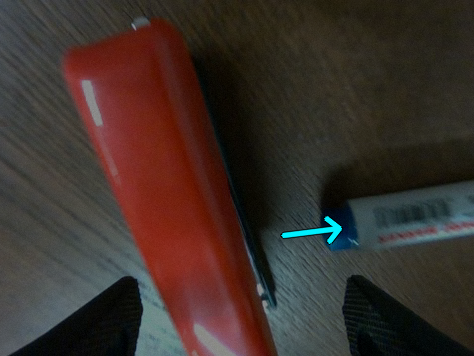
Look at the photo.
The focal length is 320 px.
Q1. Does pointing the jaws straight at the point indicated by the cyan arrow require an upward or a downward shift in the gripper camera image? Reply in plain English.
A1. Move the hand up.

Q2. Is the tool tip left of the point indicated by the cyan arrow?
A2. Yes.

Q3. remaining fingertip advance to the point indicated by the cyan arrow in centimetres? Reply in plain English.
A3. About 0.7 cm, forward only.

